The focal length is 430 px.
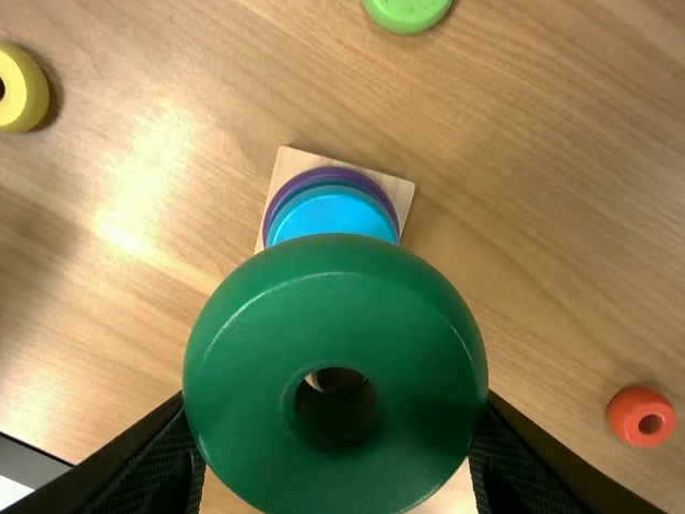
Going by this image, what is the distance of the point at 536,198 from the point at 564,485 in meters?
0.250

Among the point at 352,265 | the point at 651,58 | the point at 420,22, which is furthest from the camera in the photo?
the point at 651,58

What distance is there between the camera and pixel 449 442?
0.264ft

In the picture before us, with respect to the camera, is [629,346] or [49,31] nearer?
[49,31]

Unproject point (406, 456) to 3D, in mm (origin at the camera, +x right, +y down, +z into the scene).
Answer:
(12, 38, 80)

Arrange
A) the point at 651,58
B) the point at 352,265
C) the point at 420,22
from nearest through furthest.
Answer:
the point at 352,265
the point at 420,22
the point at 651,58

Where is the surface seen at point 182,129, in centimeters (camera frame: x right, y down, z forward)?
(-9.7, -7.8, 25.6)

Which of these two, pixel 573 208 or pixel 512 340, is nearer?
pixel 573 208

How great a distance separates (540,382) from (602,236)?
0.113 m

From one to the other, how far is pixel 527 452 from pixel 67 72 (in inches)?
11.66

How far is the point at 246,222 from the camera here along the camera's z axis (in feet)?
0.894

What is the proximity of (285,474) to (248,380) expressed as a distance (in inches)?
0.83

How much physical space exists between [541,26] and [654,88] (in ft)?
0.270

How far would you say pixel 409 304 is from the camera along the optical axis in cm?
7.3

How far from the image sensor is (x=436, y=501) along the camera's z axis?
1.111ft

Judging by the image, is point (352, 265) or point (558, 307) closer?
point (352, 265)

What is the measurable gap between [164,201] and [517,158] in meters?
0.225

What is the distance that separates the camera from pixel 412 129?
0.857 ft

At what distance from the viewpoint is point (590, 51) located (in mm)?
253

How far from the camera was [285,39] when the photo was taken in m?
0.245

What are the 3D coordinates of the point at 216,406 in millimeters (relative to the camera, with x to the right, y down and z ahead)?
(-23, 27, 77)

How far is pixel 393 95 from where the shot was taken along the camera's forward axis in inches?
10.05

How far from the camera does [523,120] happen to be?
262mm
